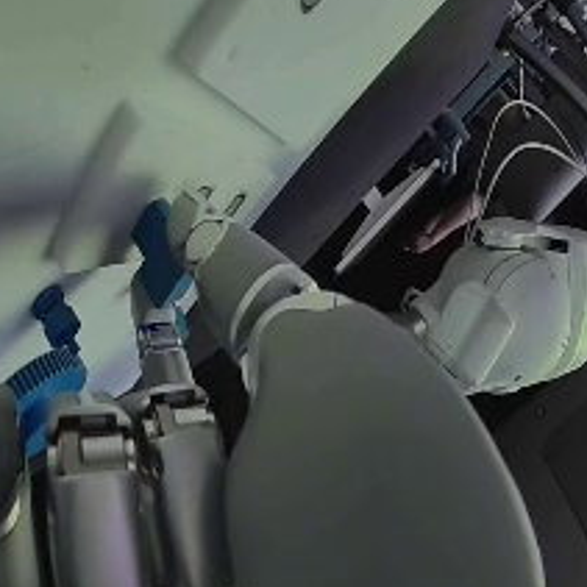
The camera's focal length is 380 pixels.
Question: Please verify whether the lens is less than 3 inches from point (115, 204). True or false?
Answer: False

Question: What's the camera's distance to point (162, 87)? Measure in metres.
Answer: That's 0.100 metres.

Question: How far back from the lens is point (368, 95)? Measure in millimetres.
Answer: I'd say 251 millimetres.

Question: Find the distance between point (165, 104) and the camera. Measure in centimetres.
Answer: Point (165, 104) sits about 10.5 centimetres away.

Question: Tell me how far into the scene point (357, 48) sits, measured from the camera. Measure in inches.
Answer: It's about 6.7 inches away.

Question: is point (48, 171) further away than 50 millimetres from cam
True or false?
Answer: True

